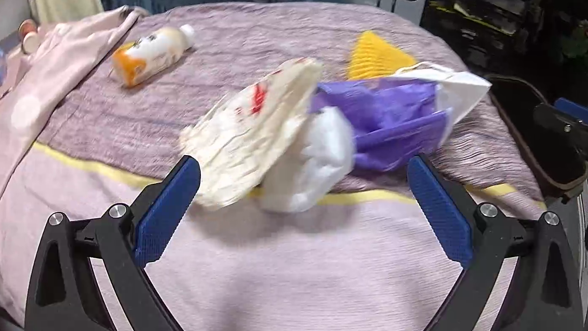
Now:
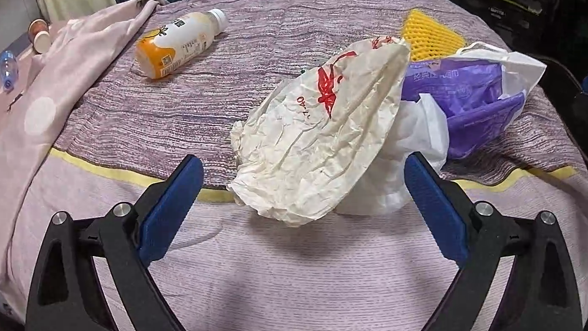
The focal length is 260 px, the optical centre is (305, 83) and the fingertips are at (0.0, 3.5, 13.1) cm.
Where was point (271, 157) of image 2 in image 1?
[205, 155]
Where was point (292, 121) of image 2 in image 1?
[228, 127]
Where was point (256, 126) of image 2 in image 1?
[199, 130]
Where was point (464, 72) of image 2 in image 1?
[398, 90]
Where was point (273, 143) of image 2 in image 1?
[209, 145]
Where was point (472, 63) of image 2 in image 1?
[408, 82]
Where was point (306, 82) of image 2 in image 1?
[246, 94]
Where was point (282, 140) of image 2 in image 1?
[216, 142]
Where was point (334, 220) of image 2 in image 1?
[256, 212]
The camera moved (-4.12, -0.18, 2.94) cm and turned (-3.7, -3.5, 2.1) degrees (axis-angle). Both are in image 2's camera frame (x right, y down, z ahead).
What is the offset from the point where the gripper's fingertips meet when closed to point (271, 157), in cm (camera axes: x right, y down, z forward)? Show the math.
In image 1: (205, 155)
Lens distortion: too large to triangulate
Depth ≈ 15.5 cm
Right of the camera ≈ -2.1 cm
Down from the camera ≈ 4.6 cm
From the fingertips = (right, down, depth) − fingertips = (-2.1, 4.6, 15.5) − (0.0, 3.5, 13.1) = (-2.1, 1.1, 2.4) cm
Is that point where the fingertips would close? no
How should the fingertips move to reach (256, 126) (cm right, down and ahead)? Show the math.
In image 1: (199, 130)
Lens distortion: too large to triangulate
Depth ≈ 18.1 cm
Right of the camera = (x − centre x) × depth ÷ focal length = (256 − 305) × 18.1 ÷ 260 = -3.4 cm
Down from the camera = (y − centre y) × depth ÷ focal length = (126 − 83) × 18.1 ÷ 260 = 3.0 cm
From the fingertips = (right, down, depth) − fingertips = (-3.4, 3.0, 18.1) − (0.0, 3.5, 13.1) = (-3.4, -0.5, 5.0) cm
Is that point where the fingertips would close? no
